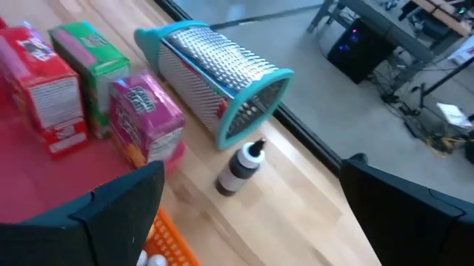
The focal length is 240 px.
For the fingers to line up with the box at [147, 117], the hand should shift 9.0 centimeters left.
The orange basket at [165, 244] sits 18.2 centimeters from the gripper's fingertips.
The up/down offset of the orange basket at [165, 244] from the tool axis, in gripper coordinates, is 13.6 centimeters down.
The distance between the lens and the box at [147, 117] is 21.5 centimeters.
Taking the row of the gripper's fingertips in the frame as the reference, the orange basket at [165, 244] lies below it.
